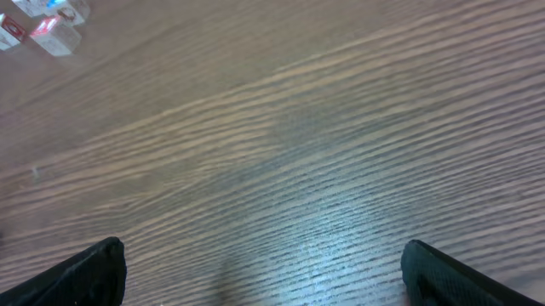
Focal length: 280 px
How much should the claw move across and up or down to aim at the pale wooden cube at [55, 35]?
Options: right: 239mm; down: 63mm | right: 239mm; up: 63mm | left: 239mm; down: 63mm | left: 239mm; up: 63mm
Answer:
left: 239mm; up: 63mm
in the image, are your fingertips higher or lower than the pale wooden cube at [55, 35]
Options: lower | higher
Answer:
lower
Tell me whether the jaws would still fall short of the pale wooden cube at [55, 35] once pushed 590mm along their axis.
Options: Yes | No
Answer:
No
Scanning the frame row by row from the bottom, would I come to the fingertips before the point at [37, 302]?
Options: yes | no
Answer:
no
